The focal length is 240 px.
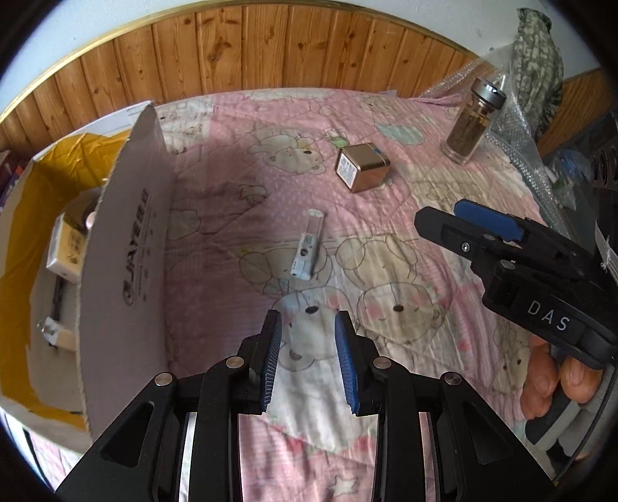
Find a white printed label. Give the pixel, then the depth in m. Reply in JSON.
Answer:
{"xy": [306, 246], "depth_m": 0.244}

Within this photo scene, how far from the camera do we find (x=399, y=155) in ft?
1.15

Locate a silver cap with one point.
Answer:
(488, 93)

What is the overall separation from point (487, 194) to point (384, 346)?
1.205 feet

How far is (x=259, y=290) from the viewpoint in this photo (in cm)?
21.9

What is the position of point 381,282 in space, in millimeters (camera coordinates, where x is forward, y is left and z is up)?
(236, -78, -27)

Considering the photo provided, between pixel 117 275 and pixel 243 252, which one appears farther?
pixel 243 252

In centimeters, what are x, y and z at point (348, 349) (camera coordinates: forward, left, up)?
(8.8, -1.7, -3.7)

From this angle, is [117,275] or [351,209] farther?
[351,209]

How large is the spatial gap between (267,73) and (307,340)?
20.73 inches

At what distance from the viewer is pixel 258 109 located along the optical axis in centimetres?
37.6

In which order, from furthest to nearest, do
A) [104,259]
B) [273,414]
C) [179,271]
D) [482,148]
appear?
[482,148], [179,271], [273,414], [104,259]

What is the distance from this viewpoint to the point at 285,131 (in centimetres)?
34.5

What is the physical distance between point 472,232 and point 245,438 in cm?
21.8

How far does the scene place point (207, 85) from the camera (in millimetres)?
393

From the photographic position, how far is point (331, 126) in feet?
1.19

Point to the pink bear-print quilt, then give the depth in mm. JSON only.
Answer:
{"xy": [240, 128], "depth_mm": 340}

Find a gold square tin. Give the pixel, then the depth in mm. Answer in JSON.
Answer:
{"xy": [362, 167], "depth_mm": 259}

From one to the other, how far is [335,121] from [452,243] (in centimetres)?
34.8

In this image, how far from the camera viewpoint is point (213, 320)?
20.0 cm

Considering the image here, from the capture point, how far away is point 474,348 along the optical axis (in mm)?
206
